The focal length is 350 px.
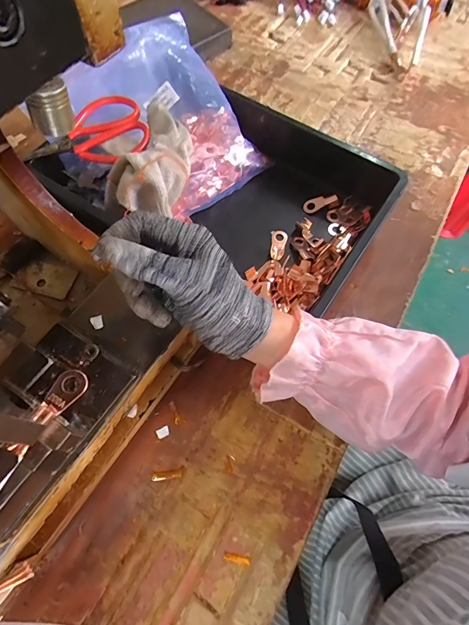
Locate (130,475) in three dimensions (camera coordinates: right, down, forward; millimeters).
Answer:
(-97, 152, 330)

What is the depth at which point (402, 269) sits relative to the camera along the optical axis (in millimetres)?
421

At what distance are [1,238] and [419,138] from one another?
1.840 feet

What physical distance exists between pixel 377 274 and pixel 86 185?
0.368 meters

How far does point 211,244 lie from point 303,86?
447mm

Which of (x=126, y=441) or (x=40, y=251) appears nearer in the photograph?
(x=126, y=441)

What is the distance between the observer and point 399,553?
1.185ft

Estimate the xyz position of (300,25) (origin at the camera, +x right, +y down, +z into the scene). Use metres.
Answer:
(0.114, -0.497, 0.614)

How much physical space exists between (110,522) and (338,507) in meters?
0.305

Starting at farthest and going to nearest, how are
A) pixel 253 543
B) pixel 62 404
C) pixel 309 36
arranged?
pixel 309 36, pixel 253 543, pixel 62 404

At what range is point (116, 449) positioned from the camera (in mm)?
325

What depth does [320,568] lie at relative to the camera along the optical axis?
427mm

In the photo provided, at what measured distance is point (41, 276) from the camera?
390 mm

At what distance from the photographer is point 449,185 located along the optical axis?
0.464 metres

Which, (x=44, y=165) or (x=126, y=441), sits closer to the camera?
(x=126, y=441)

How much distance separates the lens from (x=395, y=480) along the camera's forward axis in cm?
46.4

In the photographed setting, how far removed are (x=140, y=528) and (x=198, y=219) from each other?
33.5 cm

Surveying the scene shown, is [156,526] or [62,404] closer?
[62,404]

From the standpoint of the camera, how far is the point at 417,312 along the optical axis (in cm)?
110.7

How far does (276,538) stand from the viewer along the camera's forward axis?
1.014 ft

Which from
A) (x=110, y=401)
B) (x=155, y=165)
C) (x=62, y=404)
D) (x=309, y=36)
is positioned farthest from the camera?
(x=309, y=36)

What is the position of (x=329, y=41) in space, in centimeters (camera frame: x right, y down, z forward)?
(15.8, -45.1, 59.1)

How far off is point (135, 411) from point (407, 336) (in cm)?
25.2
